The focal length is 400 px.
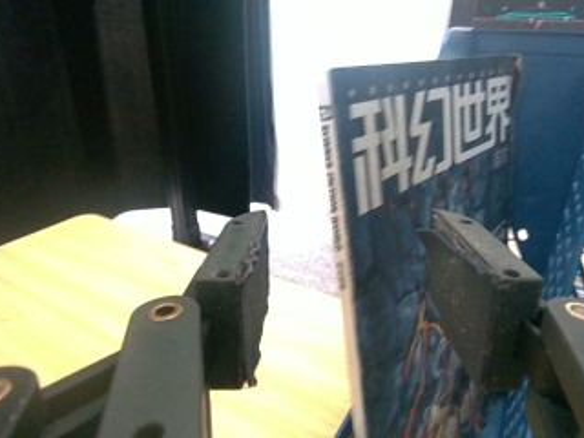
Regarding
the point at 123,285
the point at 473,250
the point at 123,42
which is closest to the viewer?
the point at 473,250

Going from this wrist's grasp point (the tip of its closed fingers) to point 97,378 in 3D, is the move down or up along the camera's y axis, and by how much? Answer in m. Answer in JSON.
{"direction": "down", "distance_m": 0.019}

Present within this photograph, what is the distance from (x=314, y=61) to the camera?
1.718m

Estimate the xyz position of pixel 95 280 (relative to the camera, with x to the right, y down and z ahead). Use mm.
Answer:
(-229, 72, 477)

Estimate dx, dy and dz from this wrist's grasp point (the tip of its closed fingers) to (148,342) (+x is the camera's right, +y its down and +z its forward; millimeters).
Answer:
(-37, 12, -51)

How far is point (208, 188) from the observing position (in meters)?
1.613

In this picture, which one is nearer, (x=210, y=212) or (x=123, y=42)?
(x=123, y=42)

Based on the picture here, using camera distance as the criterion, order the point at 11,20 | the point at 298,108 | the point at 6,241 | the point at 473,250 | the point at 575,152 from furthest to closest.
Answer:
the point at 298,108 > the point at 6,241 > the point at 11,20 > the point at 575,152 > the point at 473,250

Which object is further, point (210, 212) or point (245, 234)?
point (210, 212)

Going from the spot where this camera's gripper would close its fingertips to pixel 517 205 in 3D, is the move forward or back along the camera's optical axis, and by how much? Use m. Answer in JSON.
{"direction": "forward", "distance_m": 0.164}

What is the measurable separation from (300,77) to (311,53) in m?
0.113

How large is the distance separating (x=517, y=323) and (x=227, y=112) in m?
1.451

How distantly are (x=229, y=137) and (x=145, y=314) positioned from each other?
57.47 inches

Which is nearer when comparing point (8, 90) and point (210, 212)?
point (8, 90)

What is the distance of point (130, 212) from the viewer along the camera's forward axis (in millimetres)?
1614

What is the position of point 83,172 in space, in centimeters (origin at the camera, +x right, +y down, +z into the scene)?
(-70.8, -15.9, 138.8)

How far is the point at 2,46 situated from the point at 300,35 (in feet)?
3.469

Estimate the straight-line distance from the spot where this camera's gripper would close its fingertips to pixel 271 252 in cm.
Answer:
166.0

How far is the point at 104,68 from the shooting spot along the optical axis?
4.463 ft

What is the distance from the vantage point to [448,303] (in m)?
0.090

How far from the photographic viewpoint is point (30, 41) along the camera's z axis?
115.3 cm

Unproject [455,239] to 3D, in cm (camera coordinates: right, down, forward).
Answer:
(3.7, 0.5, 8.8)

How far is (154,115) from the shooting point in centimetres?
151.5

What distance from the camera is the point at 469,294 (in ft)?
0.259

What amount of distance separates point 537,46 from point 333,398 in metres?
0.295

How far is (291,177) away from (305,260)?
1.616 feet

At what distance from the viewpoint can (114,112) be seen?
1.425m
